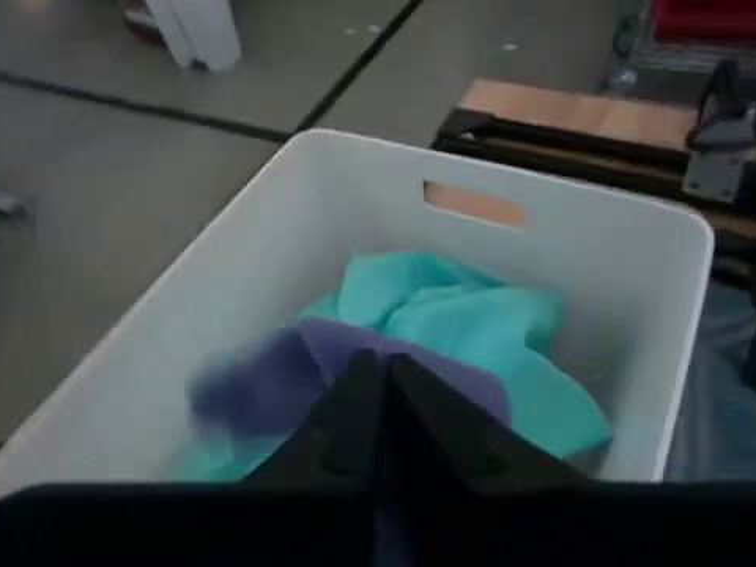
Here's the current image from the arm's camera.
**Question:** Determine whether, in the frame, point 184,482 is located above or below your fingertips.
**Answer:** In the frame, point 184,482 is below the fingertips.

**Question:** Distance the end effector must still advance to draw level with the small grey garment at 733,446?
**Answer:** About 9.0 inches, forward only.

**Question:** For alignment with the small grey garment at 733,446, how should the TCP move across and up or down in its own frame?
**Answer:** The sideways and vertical offset from the gripper's axis to the small grey garment at 733,446 is 11.5 inches to the right and 7.5 inches down.

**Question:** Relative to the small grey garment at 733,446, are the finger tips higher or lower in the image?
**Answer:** The finger tips are higher in the image.

